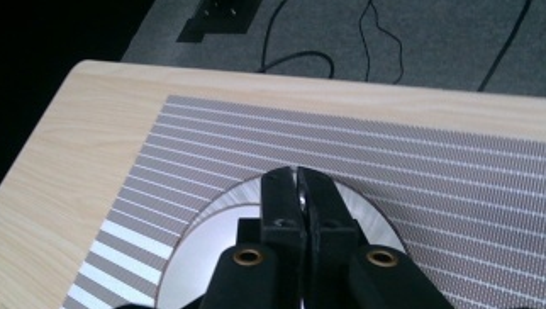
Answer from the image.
Q: What distance is there between pixel (497,107) and pixel (26,236) in inches? Tell me briefly.
A: About 18.7 in apart.
Q: Depth reading at pixel (4,248) in inches? Tell me briefly.
A: Somewhere near 15.9 in.
Q: Work out how far pixel (26,236) is from the camera's viewpoint. Use inches. Answer in a sentence.
A: It's 15.7 in away.
Q: Could you estimate how much farther pixel (146,214) is from the camera than pixel (397,189) in inches? Answer in a sentence.
A: Depth difference is 3.0 in.
Q: What's the distance to pixel (104,78) from the camera position in inches? Answer in a sentence.
A: The camera is 18.8 in from pixel (104,78).
Q: How far is pixel (146,214) to pixel (397,189) in inches? Tell me briefly.
A: Close to 9.0 in.
Q: How far is pixel (341,218) from me, looking through this camera in inches? Tell me briefly.
A: Maybe 3.2 in.
Q: Report the point-to-point distance between pixel (4,248) and pixel (104,78). Use inches. Tell me briefly.
A: Roughly 9.4 in in a straight line.
